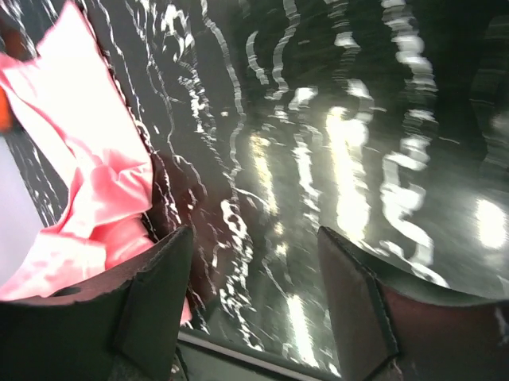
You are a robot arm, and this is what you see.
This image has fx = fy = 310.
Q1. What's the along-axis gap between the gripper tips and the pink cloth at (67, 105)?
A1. 288 mm

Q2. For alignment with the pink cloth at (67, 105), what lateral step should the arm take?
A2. left 259 mm

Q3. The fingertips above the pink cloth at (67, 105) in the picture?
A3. no

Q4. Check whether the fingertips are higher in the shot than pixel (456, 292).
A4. yes

